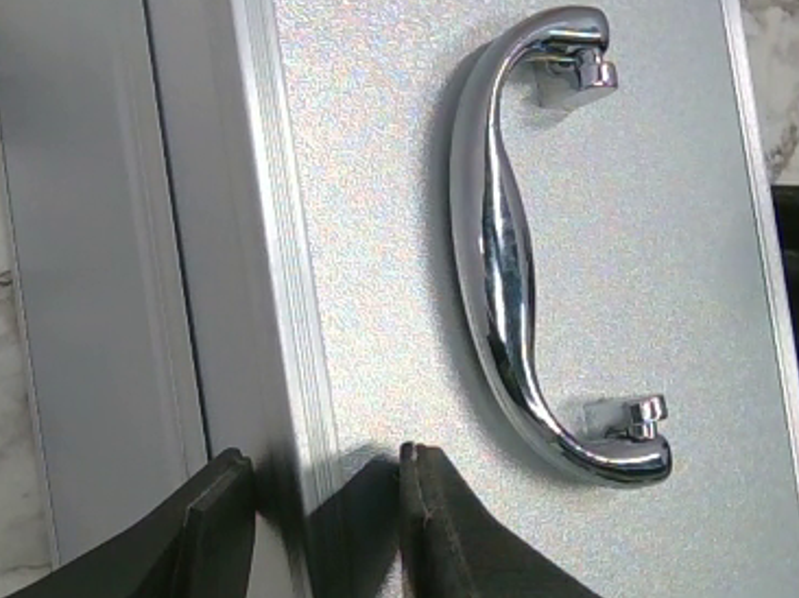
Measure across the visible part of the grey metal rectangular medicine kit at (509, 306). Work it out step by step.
Physical span ~ 21.3 cm
Endpoints: (30, 376), (780, 267)
Span in pixels = sqrt((780 - 30)**2 + (376 - 267)**2) = 758 px
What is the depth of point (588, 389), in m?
0.18
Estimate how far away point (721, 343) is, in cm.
20.4
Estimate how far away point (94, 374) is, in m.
0.21
